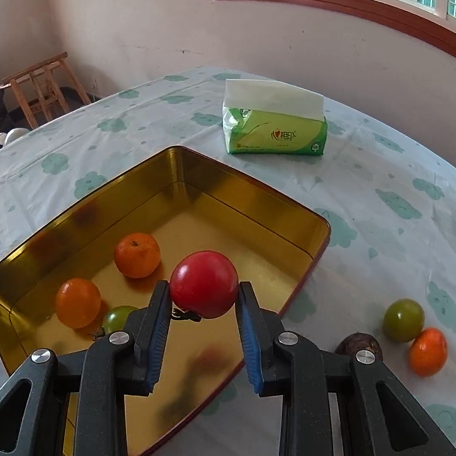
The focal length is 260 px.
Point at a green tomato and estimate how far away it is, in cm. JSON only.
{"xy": [117, 317], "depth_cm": 15.4}
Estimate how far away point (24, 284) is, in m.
0.19
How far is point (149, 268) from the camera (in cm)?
19.9
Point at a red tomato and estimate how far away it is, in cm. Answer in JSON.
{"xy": [204, 283], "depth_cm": 10.4}
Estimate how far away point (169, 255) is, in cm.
22.8
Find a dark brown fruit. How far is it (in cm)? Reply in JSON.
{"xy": [358, 345], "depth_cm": 14.2}
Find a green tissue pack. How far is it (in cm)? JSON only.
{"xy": [276, 126], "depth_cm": 29.9}
